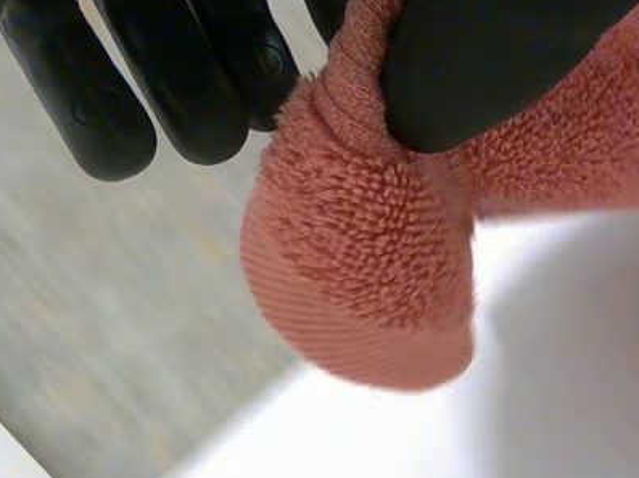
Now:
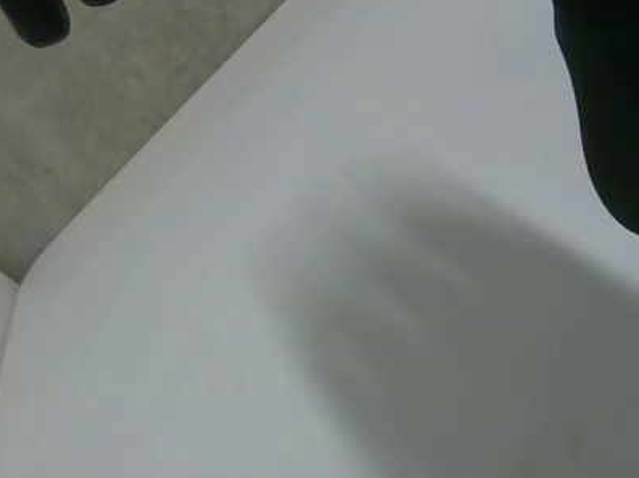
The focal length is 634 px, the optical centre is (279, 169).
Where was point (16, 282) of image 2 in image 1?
out of view
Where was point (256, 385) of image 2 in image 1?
out of view
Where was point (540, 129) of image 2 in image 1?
out of view
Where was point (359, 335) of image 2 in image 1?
out of view
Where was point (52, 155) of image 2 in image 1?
[168, 392]
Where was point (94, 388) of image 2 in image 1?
out of view
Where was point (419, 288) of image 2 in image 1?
out of view
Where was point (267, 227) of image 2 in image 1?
out of view
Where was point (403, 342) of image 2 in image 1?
out of view
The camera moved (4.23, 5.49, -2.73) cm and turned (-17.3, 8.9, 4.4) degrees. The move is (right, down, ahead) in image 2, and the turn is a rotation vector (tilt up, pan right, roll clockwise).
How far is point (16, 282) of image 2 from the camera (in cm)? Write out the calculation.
Match in image 1: out of view, so can't triangulate
Depth by eye ≈ 68.5 cm
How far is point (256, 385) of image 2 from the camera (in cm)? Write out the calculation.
Match in image 1: out of view, so can't triangulate
Depth by eye ≈ 30.8 cm
